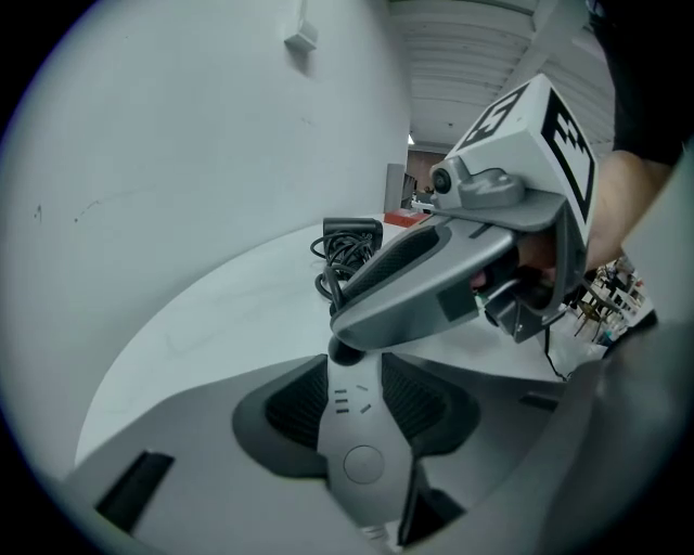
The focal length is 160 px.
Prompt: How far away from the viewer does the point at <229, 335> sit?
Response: 15.8 cm

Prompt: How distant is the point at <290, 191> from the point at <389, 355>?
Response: 46.0 cm

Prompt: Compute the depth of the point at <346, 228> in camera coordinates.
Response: 29.7 cm

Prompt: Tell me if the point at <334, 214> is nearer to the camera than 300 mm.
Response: no

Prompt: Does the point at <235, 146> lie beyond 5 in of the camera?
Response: yes

